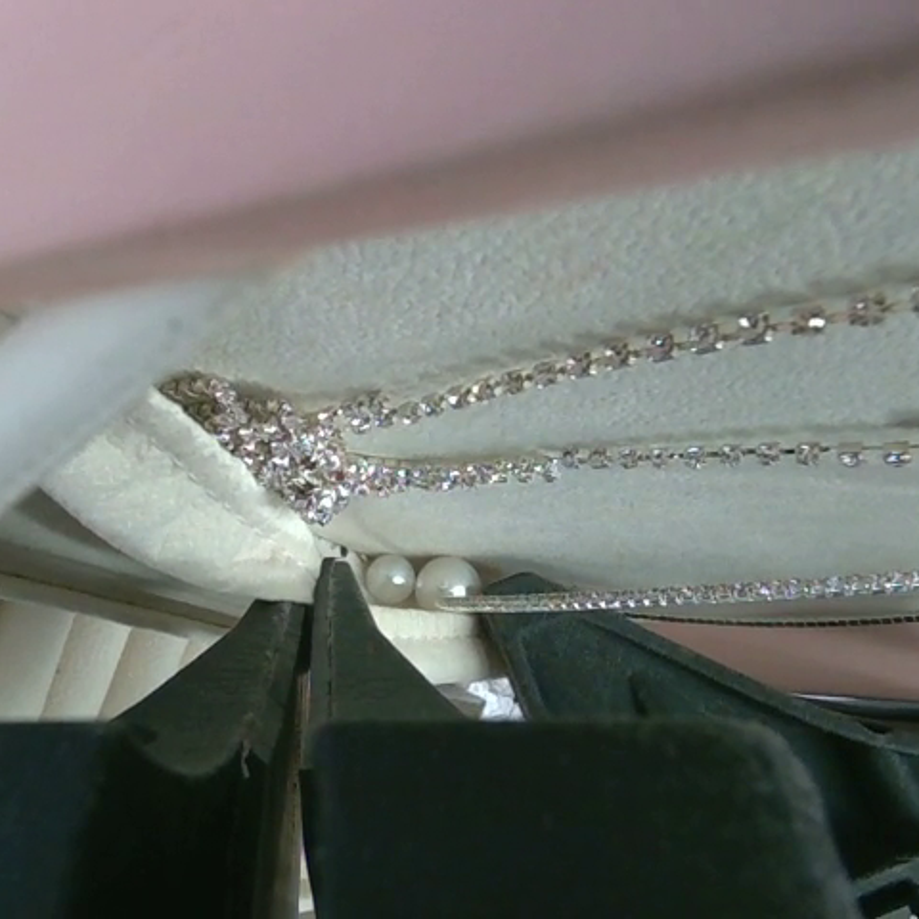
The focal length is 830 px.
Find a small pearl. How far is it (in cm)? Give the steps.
Location: (447, 582)
Edges: (415, 590), (475, 569)
Span in the image = sqrt((475 - 415)^2 + (590 - 569)^2) = 64 px
True span: about 1.3 cm
Distance = focal length * true span / span in the image = 830 * 1.3 / 64 = 16.9 cm
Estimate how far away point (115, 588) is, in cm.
16.0
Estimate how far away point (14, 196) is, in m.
0.059
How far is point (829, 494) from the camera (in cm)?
11.7
